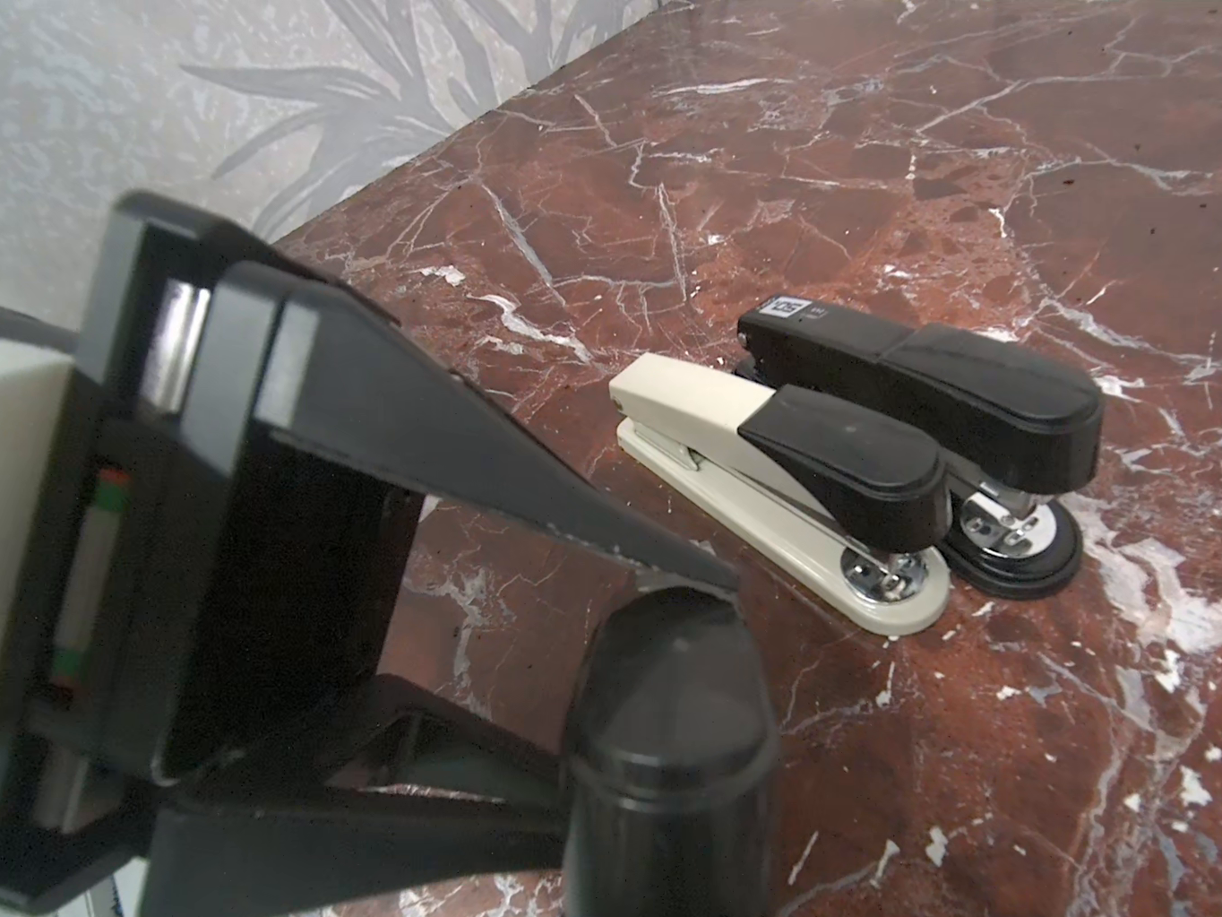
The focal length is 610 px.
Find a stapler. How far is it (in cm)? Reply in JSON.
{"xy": [816, 474], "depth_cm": 17.5}
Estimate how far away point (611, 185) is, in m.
0.443
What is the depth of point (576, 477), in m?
0.099
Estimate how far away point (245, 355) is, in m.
0.084
